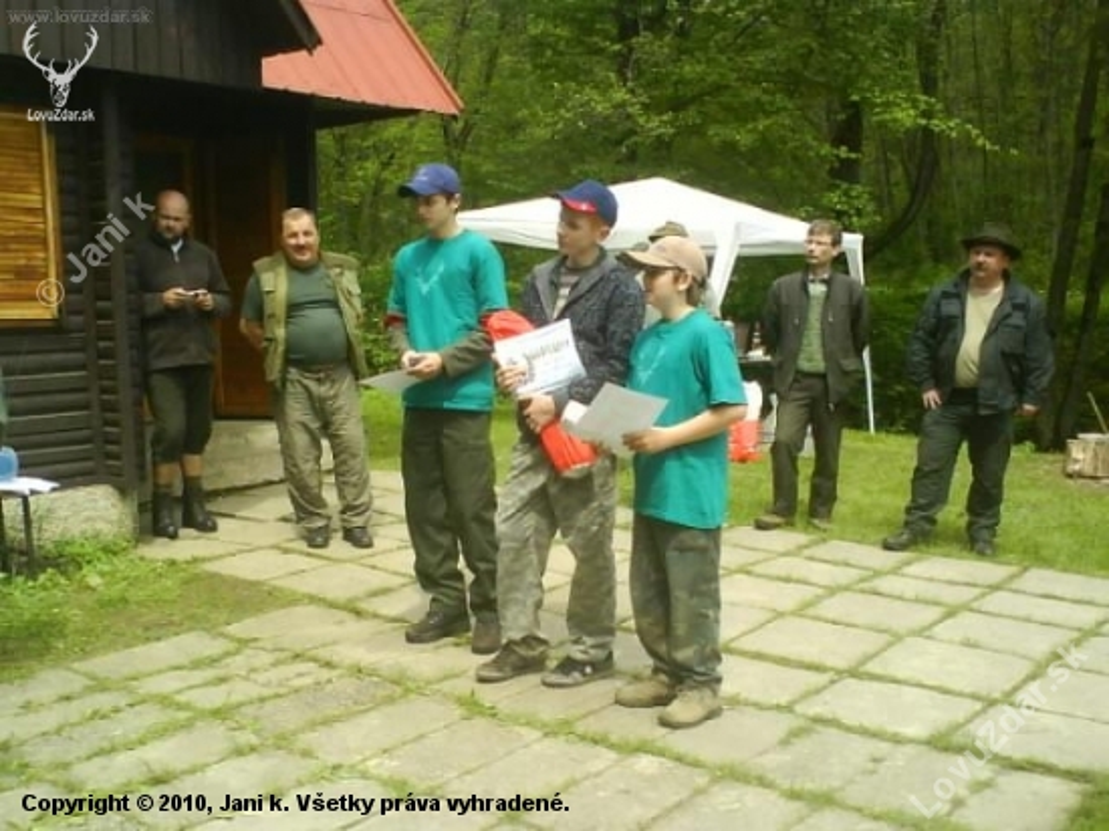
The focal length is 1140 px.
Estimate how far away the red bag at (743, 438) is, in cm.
960.2
